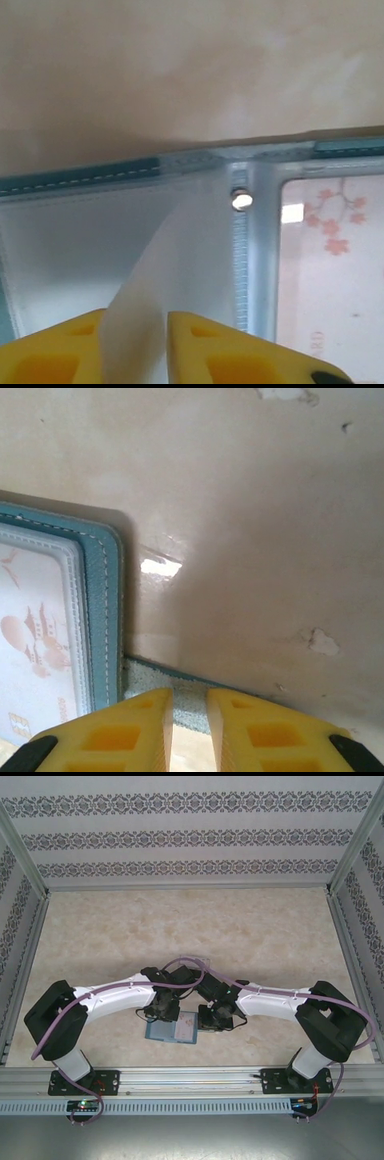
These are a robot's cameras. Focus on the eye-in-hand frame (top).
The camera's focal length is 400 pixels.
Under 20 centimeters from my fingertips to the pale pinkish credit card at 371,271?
yes
